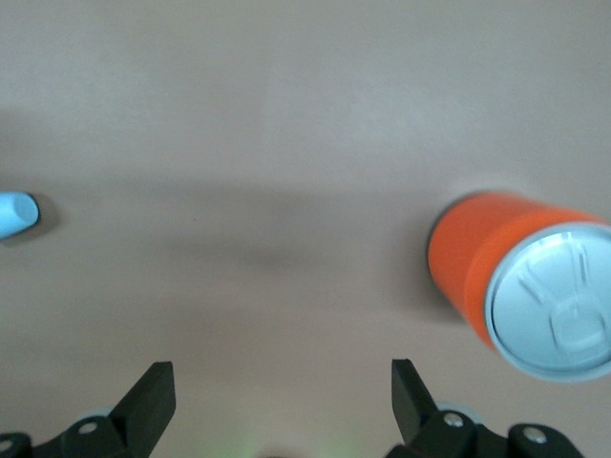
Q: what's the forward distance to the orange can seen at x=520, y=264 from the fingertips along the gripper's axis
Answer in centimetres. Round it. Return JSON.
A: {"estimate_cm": 20}
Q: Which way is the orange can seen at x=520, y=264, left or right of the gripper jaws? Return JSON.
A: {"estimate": "right"}
